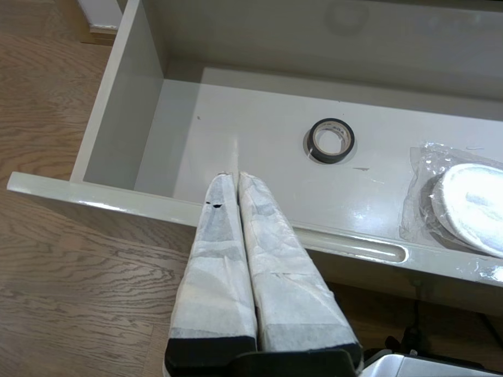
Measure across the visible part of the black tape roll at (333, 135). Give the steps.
True span: about 7.0 cm
Opposite edges: (313, 157), (346, 123)
Apparent span = sqrt((346 - 313)^2 + (157 - 123)^2) = 47 px
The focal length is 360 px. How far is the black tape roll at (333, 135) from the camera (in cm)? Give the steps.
Depth = focal length * true span / apparent span = 360 * 7.0 / 47 = 53.6 cm
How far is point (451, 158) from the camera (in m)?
0.49
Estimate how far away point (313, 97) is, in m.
0.55
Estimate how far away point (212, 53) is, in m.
0.56
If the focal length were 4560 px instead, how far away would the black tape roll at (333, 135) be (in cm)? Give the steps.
Depth = focal length * true span / apparent span = 4560 * 7.0 / 47 = 679.1 cm
